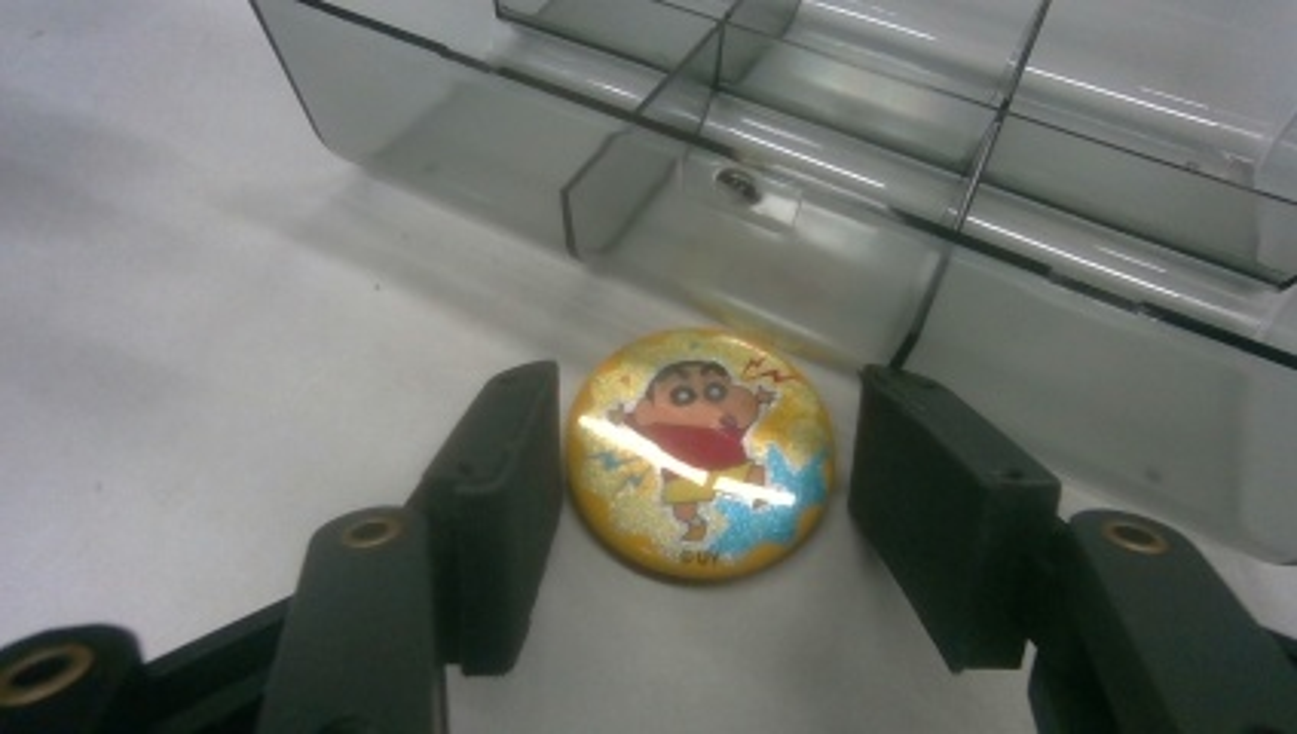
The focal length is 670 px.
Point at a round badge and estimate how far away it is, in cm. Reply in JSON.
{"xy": [698, 435], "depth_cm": 10.7}
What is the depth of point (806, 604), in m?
0.10
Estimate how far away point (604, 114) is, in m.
0.09
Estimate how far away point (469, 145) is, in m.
0.11
